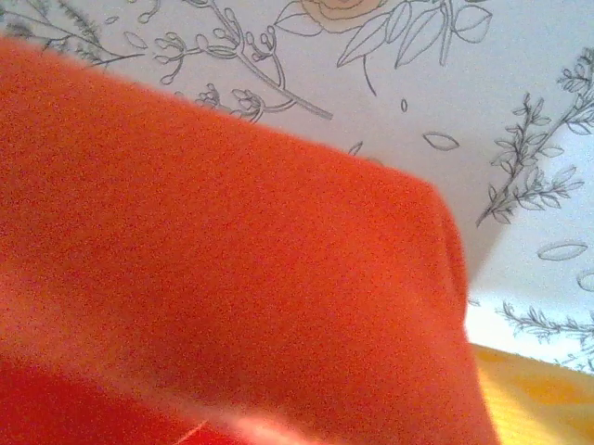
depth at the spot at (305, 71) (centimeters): 11.4
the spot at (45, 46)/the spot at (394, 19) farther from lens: spot at (45, 46)
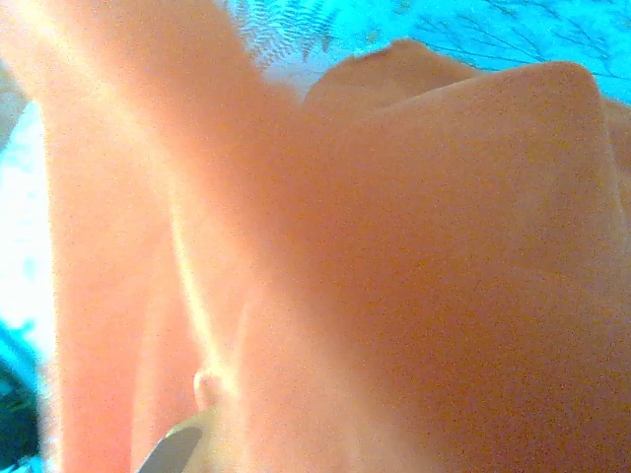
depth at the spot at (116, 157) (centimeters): 29.3
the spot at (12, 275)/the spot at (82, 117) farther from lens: spot at (12, 275)
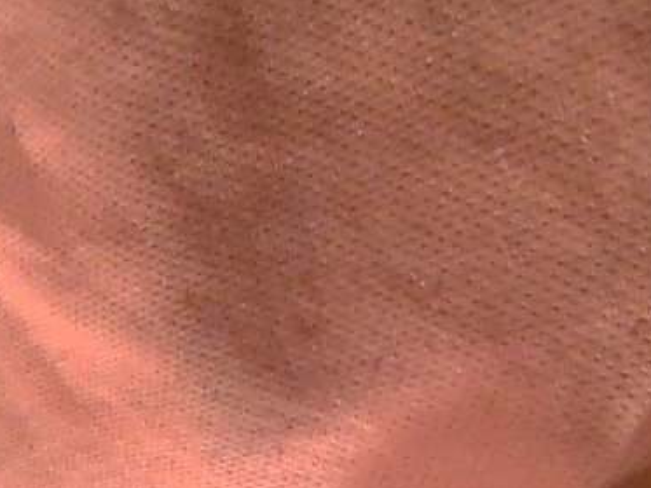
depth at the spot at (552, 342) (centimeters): 8.2
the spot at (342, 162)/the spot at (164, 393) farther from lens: spot at (164, 393)
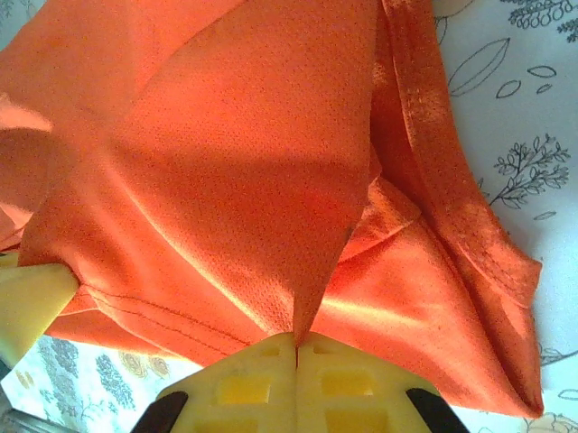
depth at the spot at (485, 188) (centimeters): 11.4
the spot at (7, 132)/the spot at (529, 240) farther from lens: spot at (7, 132)
